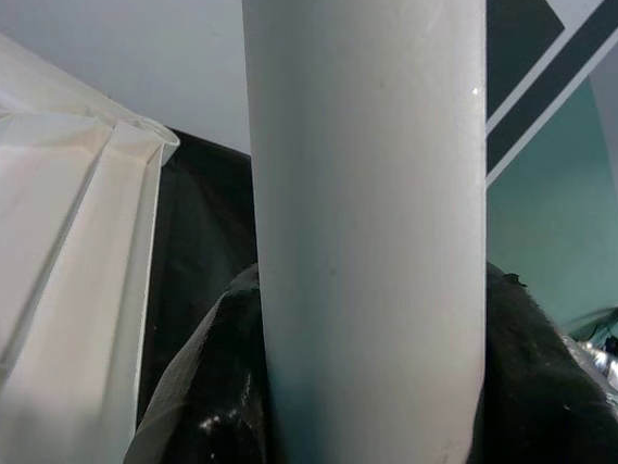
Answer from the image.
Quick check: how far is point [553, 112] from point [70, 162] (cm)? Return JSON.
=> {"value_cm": 81}
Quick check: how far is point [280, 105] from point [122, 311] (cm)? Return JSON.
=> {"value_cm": 22}
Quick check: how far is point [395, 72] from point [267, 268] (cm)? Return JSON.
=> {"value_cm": 3}
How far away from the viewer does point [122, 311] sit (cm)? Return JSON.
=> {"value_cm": 25}
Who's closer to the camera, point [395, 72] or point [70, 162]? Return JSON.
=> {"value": "point [395, 72]"}
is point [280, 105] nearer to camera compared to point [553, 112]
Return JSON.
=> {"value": true}
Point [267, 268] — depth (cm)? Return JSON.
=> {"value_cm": 6}
